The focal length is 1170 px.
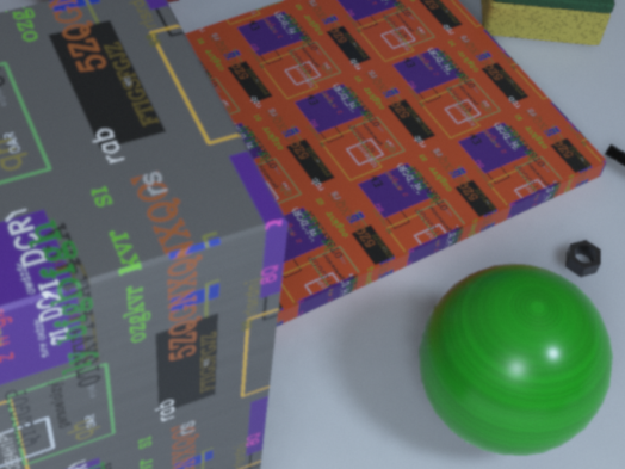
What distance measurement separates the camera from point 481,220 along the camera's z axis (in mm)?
474

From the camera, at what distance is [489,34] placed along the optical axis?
53.9 cm

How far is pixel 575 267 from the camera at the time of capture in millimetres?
471

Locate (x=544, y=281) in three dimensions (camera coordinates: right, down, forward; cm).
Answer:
(7.8, 1.6, 39.0)

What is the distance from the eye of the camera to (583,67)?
546mm

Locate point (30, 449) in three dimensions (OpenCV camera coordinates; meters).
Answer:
(-0.061, 0.046, 0.252)

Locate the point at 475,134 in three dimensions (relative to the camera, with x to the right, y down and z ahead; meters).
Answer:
(0.070, -0.043, 0.501)

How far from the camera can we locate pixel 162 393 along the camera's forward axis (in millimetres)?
258

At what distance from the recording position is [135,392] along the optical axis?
0.253m

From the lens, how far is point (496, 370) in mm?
376

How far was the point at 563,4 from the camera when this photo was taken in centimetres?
53.3

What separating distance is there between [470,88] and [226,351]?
0.290 m

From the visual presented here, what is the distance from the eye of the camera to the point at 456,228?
1.540ft
